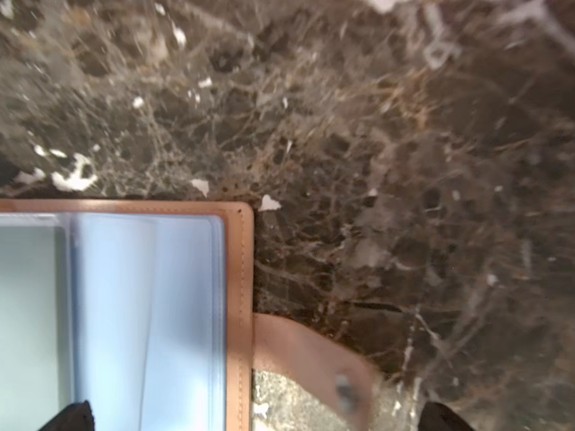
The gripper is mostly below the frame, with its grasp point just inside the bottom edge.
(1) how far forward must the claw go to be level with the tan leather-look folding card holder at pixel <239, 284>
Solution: Roughly 44 mm.
